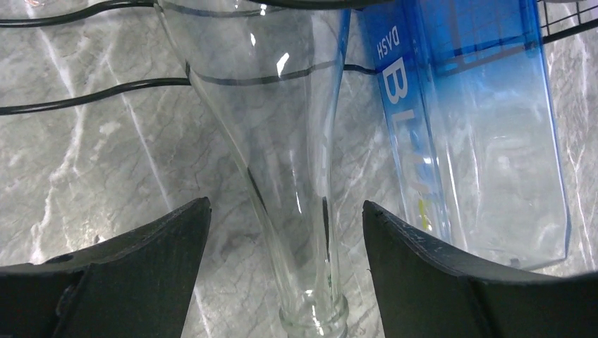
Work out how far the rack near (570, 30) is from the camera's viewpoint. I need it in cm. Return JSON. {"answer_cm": 13.9}
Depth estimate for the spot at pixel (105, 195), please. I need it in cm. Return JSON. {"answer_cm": 14.6}
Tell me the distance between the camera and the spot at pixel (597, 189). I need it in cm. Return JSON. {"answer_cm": 30.7}
